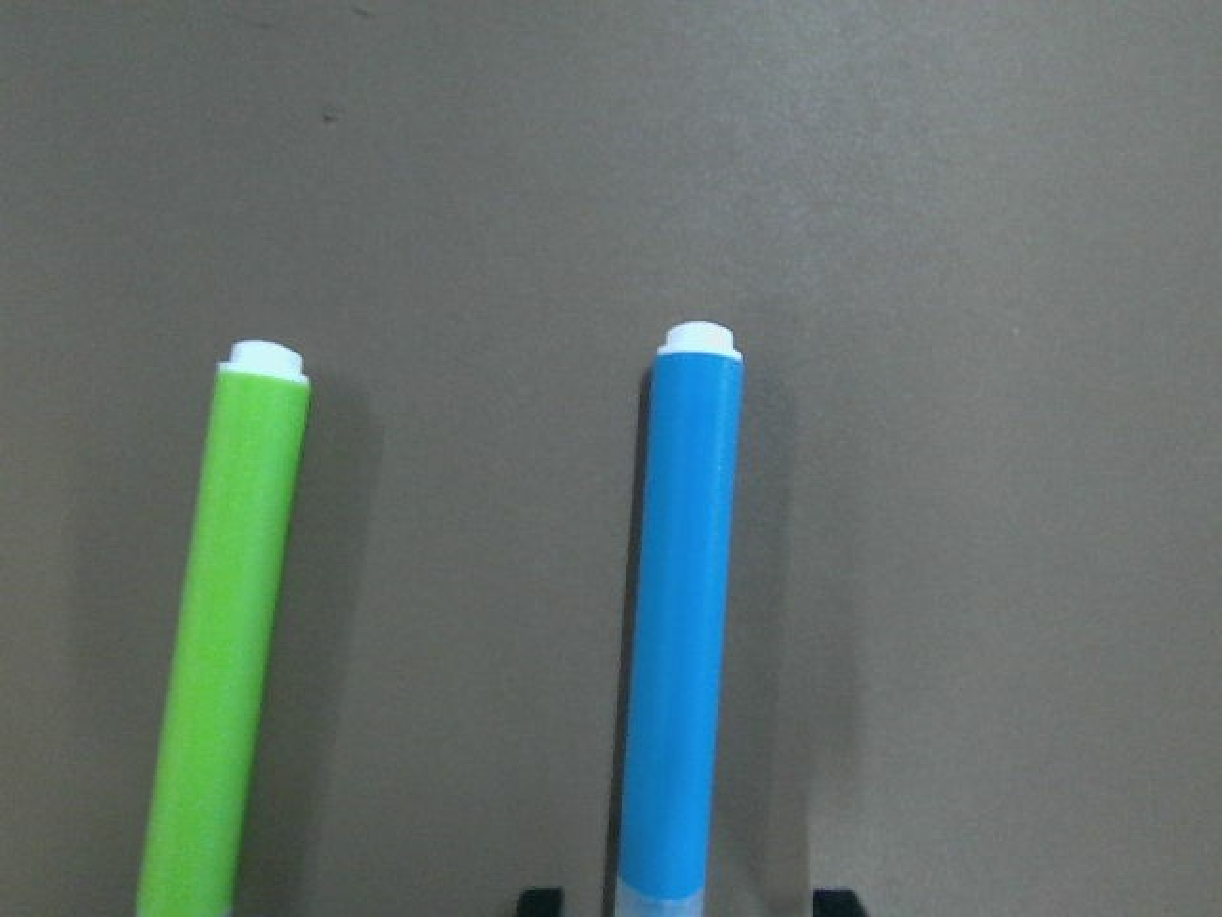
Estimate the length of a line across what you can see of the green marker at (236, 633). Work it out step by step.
True size ≈ 1.5 cm
Opposite edges: (179, 625), (271, 639)
Size in pixels = √((271 − 179)² + (639 − 625)²) = 93 px
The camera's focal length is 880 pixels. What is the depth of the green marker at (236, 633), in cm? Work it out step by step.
Depth = focal length × true size ÷ size in pixels = 880 × 1.5 ÷ 93 = 14.2 cm
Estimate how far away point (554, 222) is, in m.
0.165
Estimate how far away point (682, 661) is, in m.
0.150
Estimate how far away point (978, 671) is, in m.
0.164
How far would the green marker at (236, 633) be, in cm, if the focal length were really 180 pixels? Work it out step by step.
Depth = focal length × true size ÷ size in pixels = 180 × 1.5 ÷ 93 = 2.9 cm
